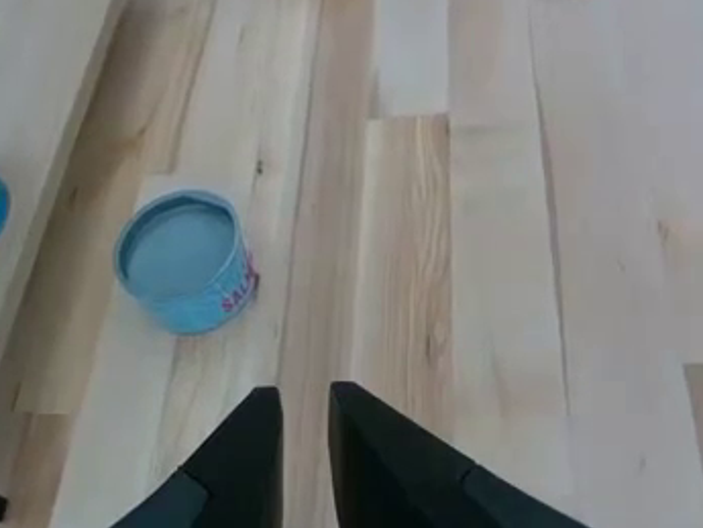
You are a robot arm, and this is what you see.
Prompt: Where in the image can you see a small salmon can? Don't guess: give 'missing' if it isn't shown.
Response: x=186, y=264

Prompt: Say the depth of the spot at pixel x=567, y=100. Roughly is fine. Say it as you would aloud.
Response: thirty-seven centimetres

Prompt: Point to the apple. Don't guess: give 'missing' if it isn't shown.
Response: missing

